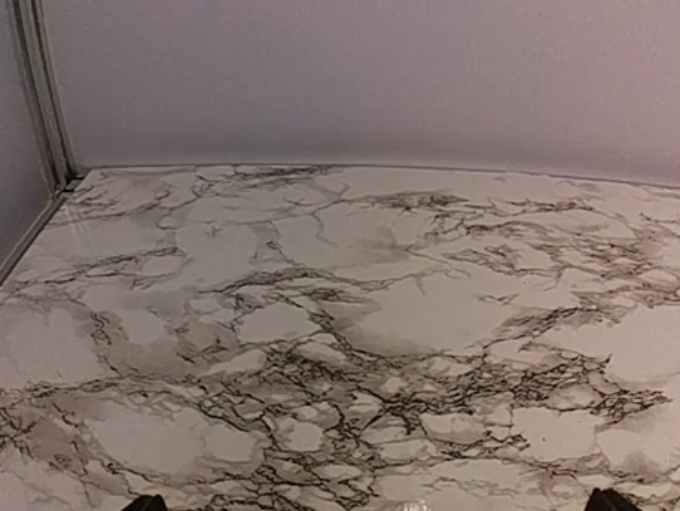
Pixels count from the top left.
Pixel (27, 401) has a depth from the camera of 29.5 centimeters.
The distance of pixel (502, 227) from pixel (386, 240) is about 11.6 centimeters.
Seen from the camera, pixel (523, 242) lies at a depth of 44.1 centimeters.
